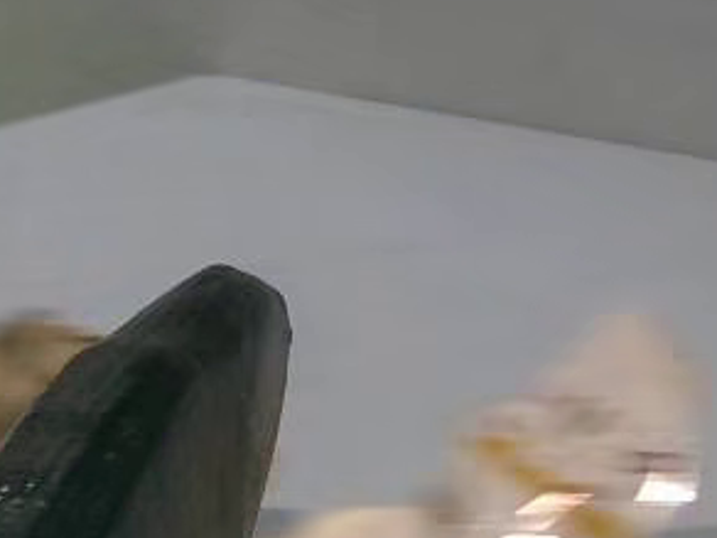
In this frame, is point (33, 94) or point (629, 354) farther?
point (33, 94)

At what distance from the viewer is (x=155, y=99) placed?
77.7 centimetres

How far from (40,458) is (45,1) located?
0.87 m

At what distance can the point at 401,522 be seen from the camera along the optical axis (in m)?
0.24

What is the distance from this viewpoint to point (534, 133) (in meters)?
0.77

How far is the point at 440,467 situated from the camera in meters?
0.28

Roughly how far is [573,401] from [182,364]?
0.16m

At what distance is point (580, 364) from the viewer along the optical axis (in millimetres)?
238

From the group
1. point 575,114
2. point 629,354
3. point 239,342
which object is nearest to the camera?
point 239,342

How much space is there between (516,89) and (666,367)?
59.1cm

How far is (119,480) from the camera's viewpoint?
0.220 ft

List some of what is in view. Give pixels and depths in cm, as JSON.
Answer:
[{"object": "crumpled white wrapper", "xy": [556, 536], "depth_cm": 20.0}]

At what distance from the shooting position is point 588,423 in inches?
8.64

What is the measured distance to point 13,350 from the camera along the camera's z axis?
0.24 metres

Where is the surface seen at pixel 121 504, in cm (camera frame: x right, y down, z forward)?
(-1.5, 1.5, 6.6)

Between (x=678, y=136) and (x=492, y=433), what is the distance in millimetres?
582

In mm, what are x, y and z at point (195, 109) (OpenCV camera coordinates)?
(-118, -118, 764)
